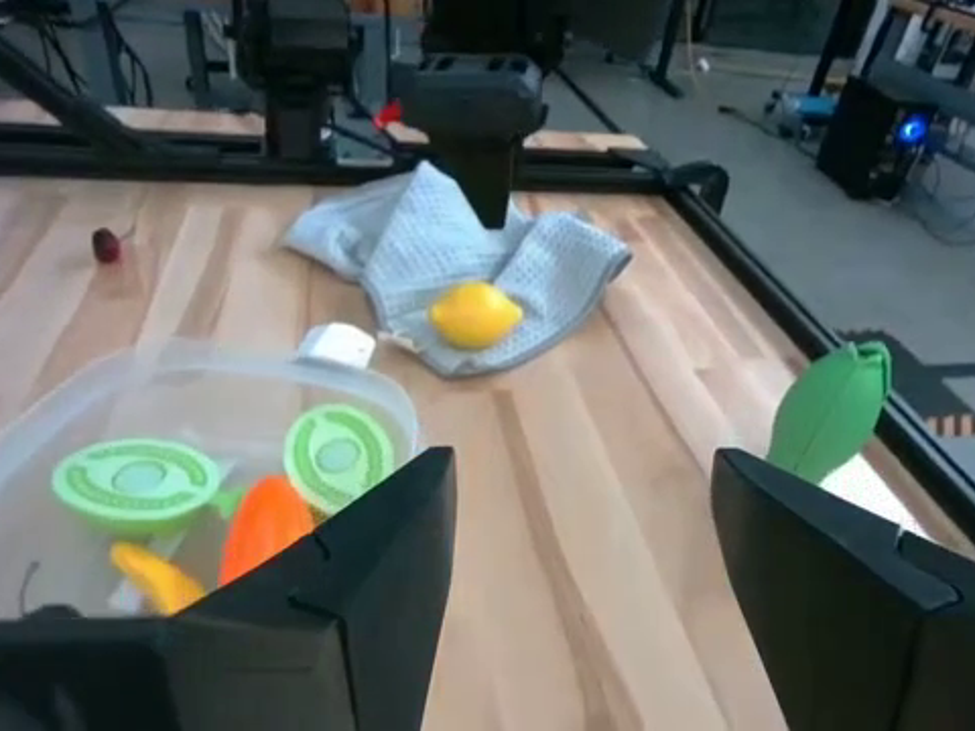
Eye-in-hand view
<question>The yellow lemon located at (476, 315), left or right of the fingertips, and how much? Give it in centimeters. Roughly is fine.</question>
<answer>left by 5 cm</answer>
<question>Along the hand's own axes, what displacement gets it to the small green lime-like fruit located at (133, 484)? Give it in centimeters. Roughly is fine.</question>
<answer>left by 18 cm, down by 9 cm, forward by 15 cm</answer>
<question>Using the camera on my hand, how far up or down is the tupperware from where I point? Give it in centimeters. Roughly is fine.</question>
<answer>down by 10 cm</answer>
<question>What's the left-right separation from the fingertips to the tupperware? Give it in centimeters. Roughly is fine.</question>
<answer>left by 21 cm</answer>
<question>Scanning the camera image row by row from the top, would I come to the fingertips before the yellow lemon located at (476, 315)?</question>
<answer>no</answer>
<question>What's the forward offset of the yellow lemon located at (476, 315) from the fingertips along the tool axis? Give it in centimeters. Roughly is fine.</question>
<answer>about 31 cm</answer>
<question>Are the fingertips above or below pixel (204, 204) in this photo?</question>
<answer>below</answer>
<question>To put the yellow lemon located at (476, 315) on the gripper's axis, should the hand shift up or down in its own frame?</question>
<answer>down</answer>
